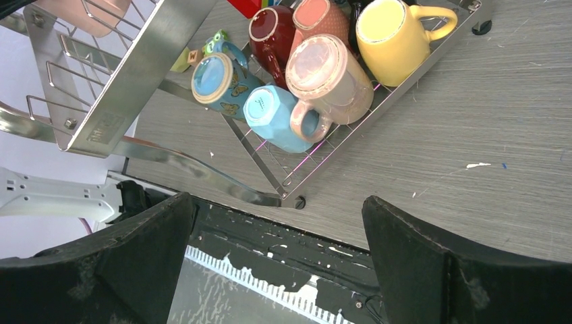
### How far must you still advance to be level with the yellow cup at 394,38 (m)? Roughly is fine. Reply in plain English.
0.23 metres ahead.

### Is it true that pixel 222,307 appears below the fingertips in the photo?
Yes.

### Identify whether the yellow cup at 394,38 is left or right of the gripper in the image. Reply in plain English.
right

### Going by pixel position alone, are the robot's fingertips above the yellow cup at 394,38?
No.

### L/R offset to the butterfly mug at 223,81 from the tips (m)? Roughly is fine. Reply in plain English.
0.08 metres left or so.

